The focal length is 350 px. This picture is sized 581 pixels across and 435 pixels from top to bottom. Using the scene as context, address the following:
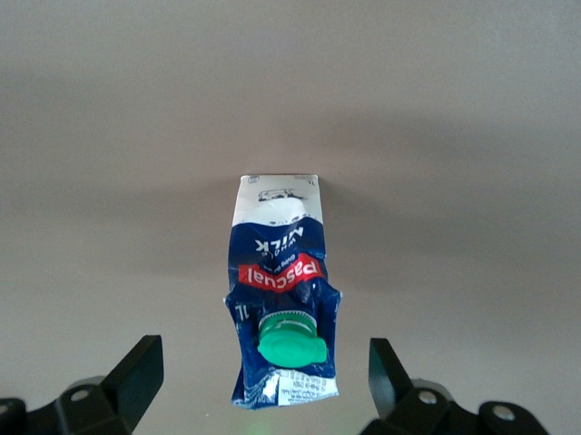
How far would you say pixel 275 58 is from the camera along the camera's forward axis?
291mm

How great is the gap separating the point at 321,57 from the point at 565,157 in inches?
9.85

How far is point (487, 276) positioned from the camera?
395 millimetres

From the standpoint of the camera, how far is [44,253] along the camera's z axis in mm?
379

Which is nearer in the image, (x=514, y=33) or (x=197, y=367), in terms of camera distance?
(x=514, y=33)

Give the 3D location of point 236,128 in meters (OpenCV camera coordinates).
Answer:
(-0.051, -0.082, 0.318)

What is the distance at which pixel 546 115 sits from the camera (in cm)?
31.3

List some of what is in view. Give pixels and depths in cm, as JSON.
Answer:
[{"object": "green cap", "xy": [290, 344], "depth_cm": 17.7}]

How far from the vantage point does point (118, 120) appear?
31.4cm

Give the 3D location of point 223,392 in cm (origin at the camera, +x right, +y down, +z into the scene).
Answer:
(-9.6, 24.2, 48.5)

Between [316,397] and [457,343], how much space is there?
31.9cm

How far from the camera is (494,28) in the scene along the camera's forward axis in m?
0.28

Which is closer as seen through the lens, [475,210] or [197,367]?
[475,210]

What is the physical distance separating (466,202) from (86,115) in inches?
14.54

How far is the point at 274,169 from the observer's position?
33.6 cm

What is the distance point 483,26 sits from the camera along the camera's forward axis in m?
0.28

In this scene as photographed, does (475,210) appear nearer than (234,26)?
No

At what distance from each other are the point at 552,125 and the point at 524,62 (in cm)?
6.7
